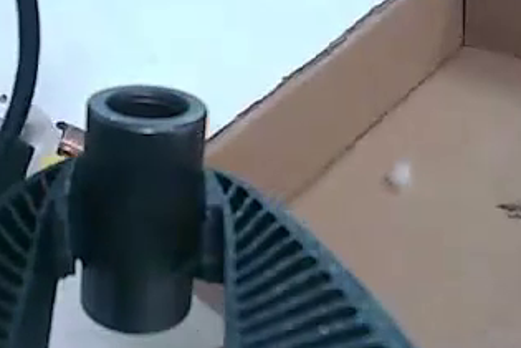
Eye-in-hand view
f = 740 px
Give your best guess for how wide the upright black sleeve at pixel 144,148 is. ~2.3 cm
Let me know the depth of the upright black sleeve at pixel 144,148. ~10.7 cm
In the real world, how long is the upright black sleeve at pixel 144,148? ~3.9 cm
